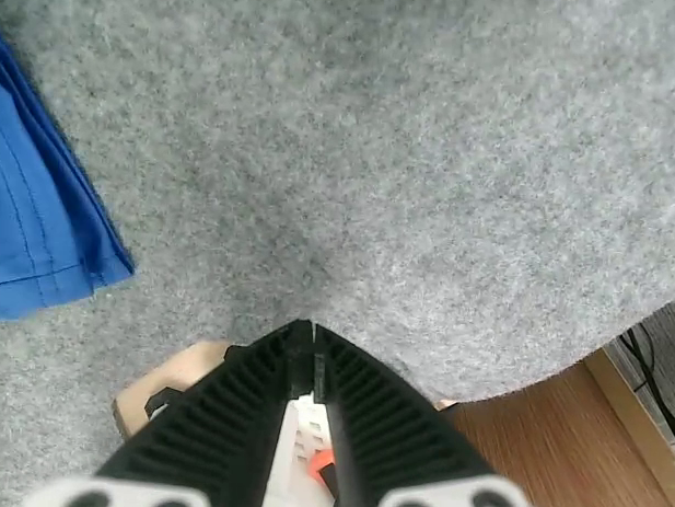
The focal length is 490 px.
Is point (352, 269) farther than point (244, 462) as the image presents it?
Yes

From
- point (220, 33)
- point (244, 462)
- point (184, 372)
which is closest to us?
point (244, 462)

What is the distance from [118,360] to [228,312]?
0.064 meters

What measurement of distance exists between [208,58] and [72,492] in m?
0.144

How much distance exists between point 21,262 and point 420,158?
16.1 cm

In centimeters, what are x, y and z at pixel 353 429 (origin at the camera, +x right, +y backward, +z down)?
(0.3, -9.5, 3.4)

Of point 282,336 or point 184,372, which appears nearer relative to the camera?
point 282,336

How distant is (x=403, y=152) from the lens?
18.3 centimetres

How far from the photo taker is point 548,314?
203mm

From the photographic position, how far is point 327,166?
18.6 centimetres

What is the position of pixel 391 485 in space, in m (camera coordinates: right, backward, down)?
(0.009, -0.081, 0.038)

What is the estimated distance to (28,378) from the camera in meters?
0.247

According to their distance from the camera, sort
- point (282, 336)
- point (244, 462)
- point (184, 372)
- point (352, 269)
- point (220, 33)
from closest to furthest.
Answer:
point (244, 462) < point (282, 336) < point (220, 33) < point (352, 269) < point (184, 372)

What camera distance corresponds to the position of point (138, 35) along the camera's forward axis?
0.172 metres

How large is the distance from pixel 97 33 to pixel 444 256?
14.9cm

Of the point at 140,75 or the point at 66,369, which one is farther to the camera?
the point at 66,369

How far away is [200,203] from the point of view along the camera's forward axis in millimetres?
199

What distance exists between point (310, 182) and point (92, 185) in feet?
0.286

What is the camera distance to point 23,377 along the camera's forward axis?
24.7cm

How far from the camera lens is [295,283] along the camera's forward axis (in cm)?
21.3

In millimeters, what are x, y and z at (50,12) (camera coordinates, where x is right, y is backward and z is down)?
(-98, -170, -83)

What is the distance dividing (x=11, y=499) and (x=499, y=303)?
0.293 metres

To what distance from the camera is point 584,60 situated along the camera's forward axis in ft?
0.549
